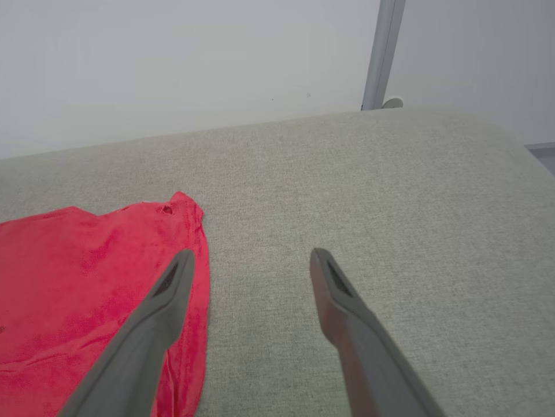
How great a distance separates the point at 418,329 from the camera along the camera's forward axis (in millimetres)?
202

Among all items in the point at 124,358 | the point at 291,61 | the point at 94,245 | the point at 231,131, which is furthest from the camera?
the point at 291,61

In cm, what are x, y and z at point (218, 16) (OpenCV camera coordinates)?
(-9.0, -29.6, 42.8)

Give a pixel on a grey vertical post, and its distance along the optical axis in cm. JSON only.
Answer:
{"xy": [377, 54], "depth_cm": 54.1}

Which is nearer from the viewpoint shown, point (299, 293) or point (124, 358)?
point (124, 358)

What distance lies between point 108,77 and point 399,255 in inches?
19.97

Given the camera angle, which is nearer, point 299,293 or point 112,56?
point 299,293

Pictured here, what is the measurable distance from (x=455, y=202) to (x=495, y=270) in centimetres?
7.1

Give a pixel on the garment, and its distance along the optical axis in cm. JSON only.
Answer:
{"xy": [50, 301], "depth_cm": 20.8}

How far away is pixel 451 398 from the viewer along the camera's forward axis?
0.177 m

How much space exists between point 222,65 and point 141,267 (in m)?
0.390

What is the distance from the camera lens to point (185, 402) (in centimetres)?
16.6

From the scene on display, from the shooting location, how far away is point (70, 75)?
433 millimetres

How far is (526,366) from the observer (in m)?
0.188

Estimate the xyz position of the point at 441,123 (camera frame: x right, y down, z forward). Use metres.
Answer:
(0.208, -0.109, 0.384)

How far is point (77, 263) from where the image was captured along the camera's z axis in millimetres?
228

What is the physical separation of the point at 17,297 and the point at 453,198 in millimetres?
394

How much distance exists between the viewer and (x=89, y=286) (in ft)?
0.706

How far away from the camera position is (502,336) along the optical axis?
0.201 meters
